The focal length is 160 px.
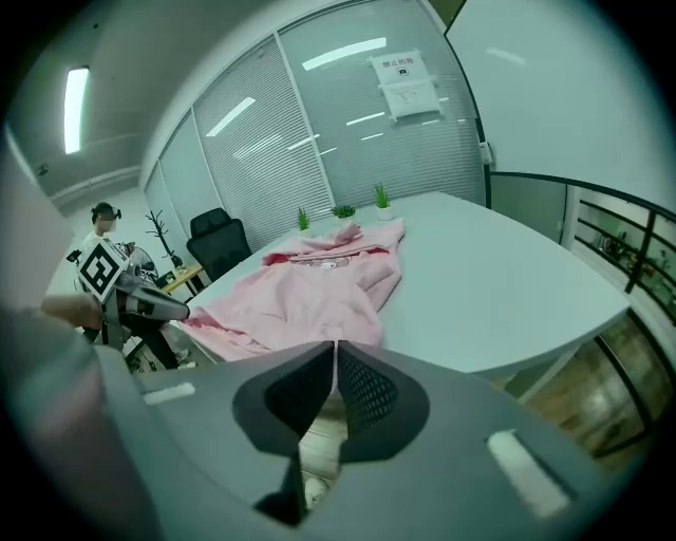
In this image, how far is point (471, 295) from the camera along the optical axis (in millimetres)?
157

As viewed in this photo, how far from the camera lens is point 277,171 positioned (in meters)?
1.086

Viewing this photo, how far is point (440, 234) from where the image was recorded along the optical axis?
1.060 ft

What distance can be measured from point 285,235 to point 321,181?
465 mm

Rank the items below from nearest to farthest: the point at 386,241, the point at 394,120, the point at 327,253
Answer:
the point at 386,241 < the point at 327,253 < the point at 394,120

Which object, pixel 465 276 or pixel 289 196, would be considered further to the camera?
pixel 289 196

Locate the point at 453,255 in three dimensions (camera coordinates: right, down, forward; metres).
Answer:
(0.198, -0.016, 0.238)

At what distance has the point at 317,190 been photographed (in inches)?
43.18

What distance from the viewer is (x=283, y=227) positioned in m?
1.316

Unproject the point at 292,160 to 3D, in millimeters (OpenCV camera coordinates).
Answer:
(-334, -760, 1019)

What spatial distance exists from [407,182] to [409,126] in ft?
1.181

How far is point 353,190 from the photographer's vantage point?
1042 mm

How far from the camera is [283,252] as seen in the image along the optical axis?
0.463 m

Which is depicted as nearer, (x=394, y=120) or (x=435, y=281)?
(x=435, y=281)

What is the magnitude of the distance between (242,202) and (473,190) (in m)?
1.849

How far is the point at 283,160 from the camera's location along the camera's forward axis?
1.032 metres

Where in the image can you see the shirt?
(306, 291)

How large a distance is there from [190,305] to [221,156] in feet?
4.753
